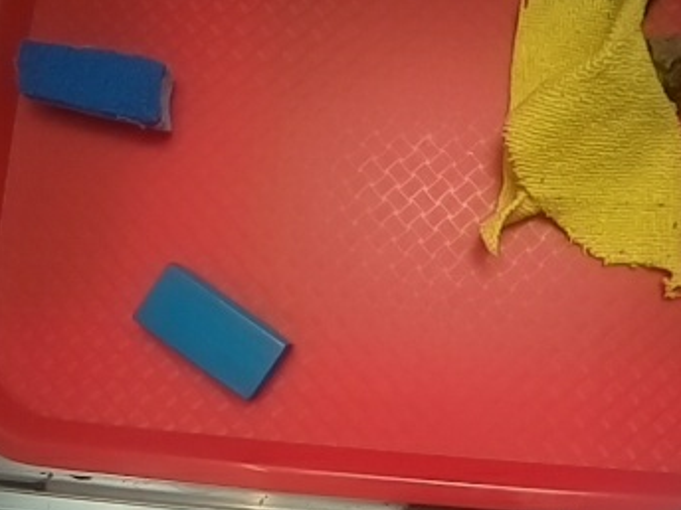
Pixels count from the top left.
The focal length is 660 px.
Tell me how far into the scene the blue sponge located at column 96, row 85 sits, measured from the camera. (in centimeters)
That's 28.8 cm.
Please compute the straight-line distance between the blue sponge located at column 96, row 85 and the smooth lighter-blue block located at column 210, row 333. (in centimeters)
It's about 12.4 cm.
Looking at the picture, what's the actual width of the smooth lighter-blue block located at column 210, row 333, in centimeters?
Close to 3.3 cm.
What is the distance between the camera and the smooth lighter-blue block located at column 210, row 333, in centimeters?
Roughly 28.7 cm.
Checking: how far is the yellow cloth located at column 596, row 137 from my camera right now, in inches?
About 11.2 in from the camera.
